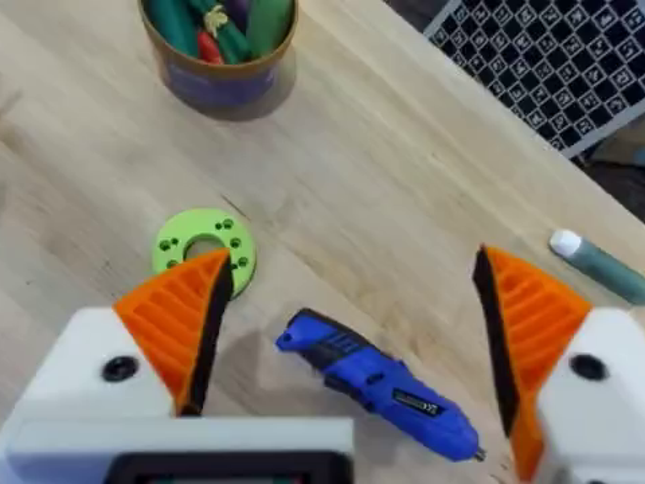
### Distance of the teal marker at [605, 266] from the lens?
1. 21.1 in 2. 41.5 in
1

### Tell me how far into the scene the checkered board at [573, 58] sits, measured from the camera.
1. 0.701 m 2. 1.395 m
2

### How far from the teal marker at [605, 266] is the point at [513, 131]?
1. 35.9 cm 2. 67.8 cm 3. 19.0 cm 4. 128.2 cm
3

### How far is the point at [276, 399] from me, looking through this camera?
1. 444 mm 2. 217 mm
1

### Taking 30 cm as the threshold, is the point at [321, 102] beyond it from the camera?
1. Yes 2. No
1

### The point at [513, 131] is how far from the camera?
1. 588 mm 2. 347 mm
1

